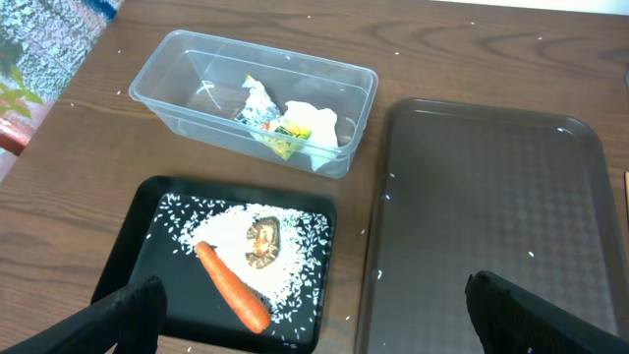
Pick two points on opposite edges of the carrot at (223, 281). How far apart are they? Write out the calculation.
Actual size ≈ 12.9 cm
Edge pixels: (196, 252), (266, 327)
Apparent size = √((266 − 196)² + (327 − 252)²) = 103 px
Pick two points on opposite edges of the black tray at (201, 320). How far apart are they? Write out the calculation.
Actual size ≈ 27.0 cm
Edge pixels: (113, 249), (326, 280)
Apparent size = √((326 − 113)² + (280 − 249)²) = 215 px
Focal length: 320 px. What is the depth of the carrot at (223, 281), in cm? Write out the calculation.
Distance from the camera = focal length × actual size / apparent size = 320 × 12.9 / 103 = 40.1 cm
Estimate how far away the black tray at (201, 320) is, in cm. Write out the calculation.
Distance from the camera = focal length × actual size / apparent size = 320 × 27.0 / 215 = 40.2 cm
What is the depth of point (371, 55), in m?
0.551
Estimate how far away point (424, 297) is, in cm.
37.9
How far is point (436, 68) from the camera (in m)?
0.530
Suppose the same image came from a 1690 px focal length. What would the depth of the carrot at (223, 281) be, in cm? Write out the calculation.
Distance from the camera = focal length × actual size / apparent size = 1690 × 12.9 / 103 = 211.7 cm
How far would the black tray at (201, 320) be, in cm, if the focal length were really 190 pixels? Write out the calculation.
Distance from the camera = focal length × actual size / apparent size = 190 × 27.0 / 215 = 23.9 cm
